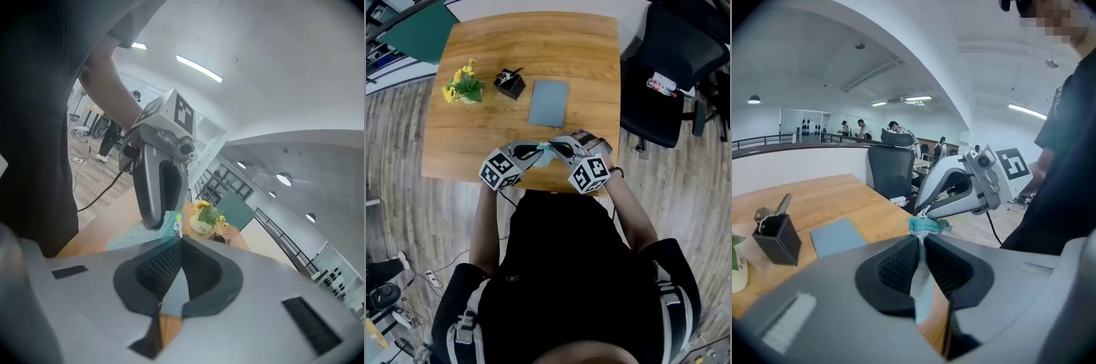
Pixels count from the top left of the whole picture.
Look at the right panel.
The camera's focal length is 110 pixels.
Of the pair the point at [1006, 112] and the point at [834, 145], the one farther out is the point at [1006, 112].
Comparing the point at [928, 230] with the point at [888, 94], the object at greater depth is the point at [888, 94].
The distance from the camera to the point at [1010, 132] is 2.89 m.
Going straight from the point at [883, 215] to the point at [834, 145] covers 0.63 m.
